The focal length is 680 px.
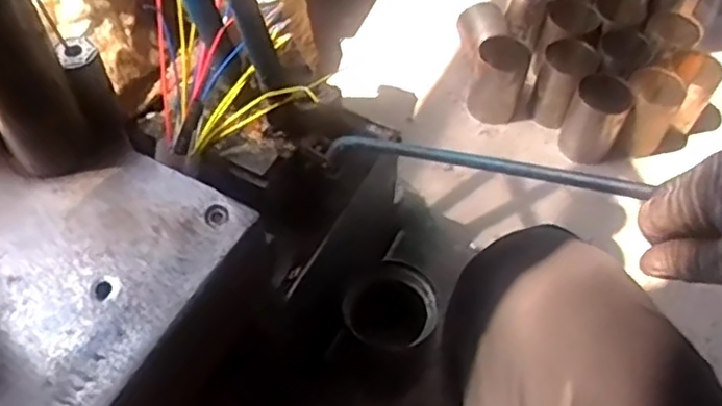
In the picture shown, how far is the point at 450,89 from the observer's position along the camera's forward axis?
1.289m

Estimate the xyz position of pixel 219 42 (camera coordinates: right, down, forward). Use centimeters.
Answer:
(-13.6, -15.6, 66.7)

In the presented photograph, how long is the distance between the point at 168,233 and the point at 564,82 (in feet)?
2.605

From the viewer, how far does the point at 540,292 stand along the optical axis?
464 millimetres

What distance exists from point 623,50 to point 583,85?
13.4cm

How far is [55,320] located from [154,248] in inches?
3.45

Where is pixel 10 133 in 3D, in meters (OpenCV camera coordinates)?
(-0.273, -0.054, 0.544)

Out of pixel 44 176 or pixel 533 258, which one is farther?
pixel 44 176

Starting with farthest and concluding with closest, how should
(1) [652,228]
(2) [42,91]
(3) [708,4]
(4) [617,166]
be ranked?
1. (3) [708,4]
2. (4) [617,166]
3. (2) [42,91]
4. (1) [652,228]

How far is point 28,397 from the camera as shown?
476 millimetres

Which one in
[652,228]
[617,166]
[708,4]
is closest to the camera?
[652,228]

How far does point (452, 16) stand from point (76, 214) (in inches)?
41.06

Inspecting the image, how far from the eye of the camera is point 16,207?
1.850 ft

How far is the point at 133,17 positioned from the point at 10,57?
283 millimetres

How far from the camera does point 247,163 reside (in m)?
0.707

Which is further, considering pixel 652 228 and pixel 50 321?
pixel 50 321

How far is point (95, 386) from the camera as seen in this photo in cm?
48.2

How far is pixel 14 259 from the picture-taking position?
1.757 feet

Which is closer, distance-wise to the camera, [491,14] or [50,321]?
[50,321]

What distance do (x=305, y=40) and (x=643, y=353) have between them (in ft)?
2.937

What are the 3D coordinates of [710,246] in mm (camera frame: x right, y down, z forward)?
(209, 26, 401)

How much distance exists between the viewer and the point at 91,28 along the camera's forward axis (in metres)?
0.722

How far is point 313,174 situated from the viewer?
2.455ft
